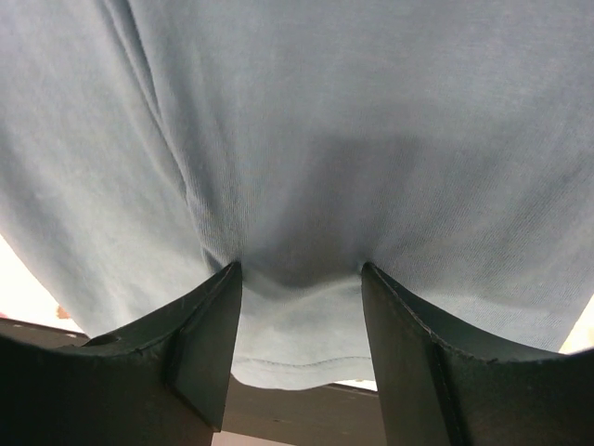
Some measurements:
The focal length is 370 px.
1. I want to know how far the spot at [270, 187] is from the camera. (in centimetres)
Roughly 12.1 centimetres from the viewpoint.
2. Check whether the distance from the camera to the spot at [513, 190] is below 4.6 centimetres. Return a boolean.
false
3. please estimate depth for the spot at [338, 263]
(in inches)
It's 5.5 inches away.
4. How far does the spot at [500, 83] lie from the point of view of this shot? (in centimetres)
Looks like 10.0 centimetres.
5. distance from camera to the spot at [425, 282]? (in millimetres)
Somewhere near 144 millimetres.
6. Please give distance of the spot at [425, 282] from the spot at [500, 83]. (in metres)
About 0.076 metres.
